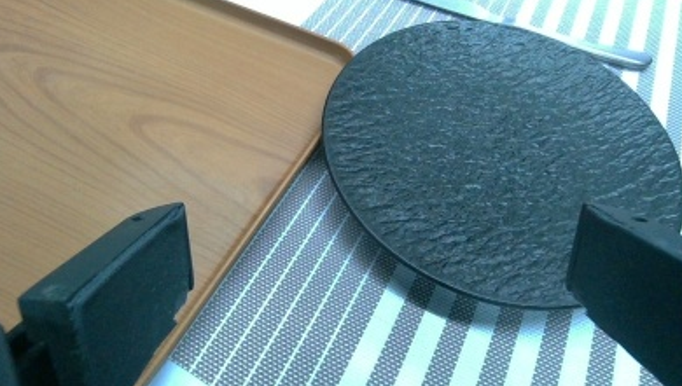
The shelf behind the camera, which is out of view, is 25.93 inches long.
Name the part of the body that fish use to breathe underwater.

Fish use their gills to breathe underwater.

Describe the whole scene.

A round, dark plate with a rough, slate-like surface rests on a grey and white striped mat. A brown tray with a wood-grain look is to its left, and a metal utensil lies behind the plate. Two dark gripper fingers reach in from the lower left and right edges.

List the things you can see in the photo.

I can see a round black plate, a brown tray, a striped mat, a long metal utensil and two dark gripper fingers.

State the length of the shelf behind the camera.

25.93 inches

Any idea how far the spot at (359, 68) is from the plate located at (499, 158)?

0.106 m

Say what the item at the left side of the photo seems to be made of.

It seems to be made of wood, or something with a wood-grain finish.

